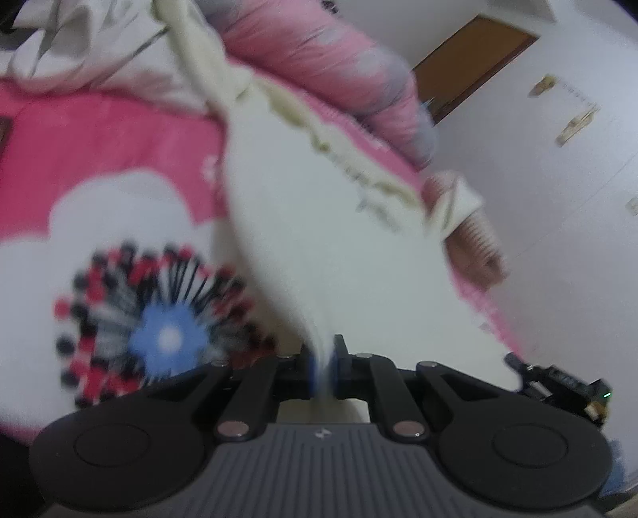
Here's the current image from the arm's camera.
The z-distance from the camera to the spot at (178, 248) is 7.0in.
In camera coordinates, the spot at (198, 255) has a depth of 7.4in.
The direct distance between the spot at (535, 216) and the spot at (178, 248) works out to 68.0in.
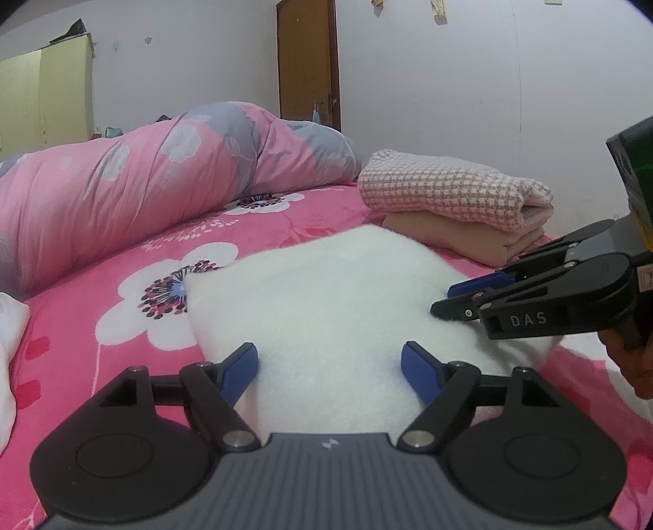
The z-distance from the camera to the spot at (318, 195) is 31.0in.
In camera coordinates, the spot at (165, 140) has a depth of 20.8in.
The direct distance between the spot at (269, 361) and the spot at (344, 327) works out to 1.8in.
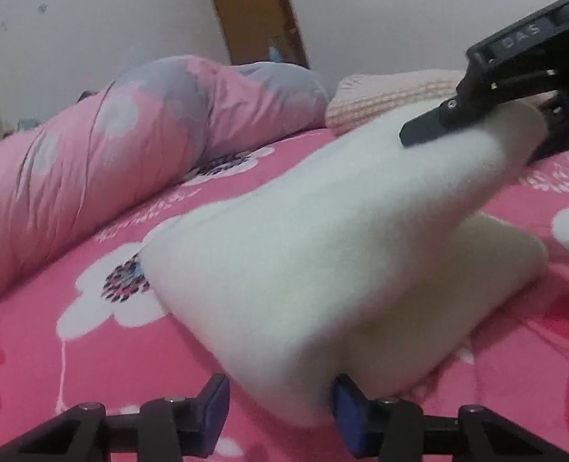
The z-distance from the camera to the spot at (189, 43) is 97.4in.
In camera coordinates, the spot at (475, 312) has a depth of 7.6in.
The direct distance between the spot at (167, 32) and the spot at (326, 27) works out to 47.2in.
